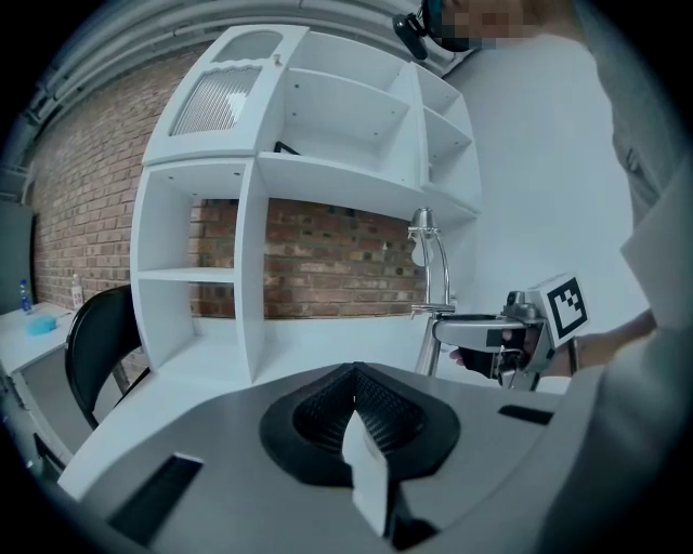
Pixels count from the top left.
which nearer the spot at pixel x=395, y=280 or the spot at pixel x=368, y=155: the spot at pixel x=368, y=155
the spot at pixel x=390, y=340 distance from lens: 25.7 inches
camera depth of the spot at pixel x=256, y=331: 15.6 inches
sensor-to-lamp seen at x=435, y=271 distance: 26.7 inches
